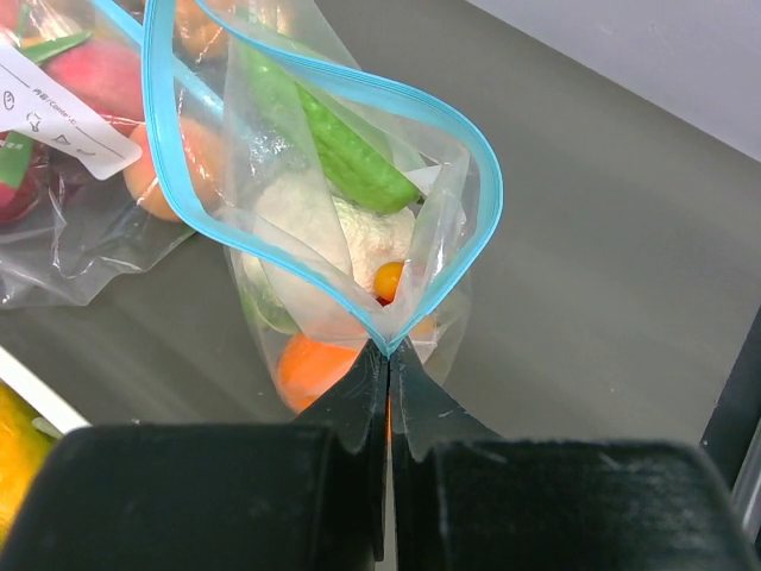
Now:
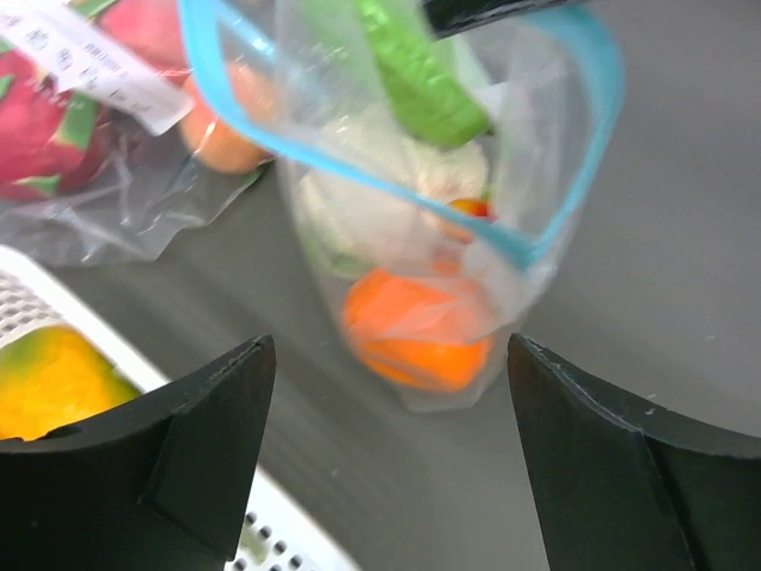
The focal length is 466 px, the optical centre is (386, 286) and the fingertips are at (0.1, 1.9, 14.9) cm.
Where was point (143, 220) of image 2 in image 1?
[76, 264]
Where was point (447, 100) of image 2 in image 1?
[382, 175]
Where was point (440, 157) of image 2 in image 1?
[376, 221]
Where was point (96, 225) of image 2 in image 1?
[23, 267]
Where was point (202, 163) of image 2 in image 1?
[145, 211]
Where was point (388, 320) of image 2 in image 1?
[315, 380]
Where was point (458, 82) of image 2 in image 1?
[391, 161]
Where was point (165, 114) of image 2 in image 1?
[111, 161]
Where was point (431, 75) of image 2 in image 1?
[367, 153]
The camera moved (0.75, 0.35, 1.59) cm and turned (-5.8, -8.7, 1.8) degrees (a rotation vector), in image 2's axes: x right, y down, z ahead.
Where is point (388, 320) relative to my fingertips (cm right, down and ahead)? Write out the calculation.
In image 1: (315, 380)
Lens distortion: too large to triangulate
Depth ≈ 23.0 cm
Right of the camera = (x - centre x) * depth / focal length = (388 - 386) * 23.0 / 466 = 0.1 cm
Down from the camera = (y - centre y) * depth / focal length = (320 - 286) * 23.0 / 466 = 1.7 cm
From the fingertips = (right, down, depth) - fingertips = (0.1, 1.7, 23.0) - (0.1, 1.9, 14.9) = (0.0, -0.2, 8.1) cm
Between the fingers? no
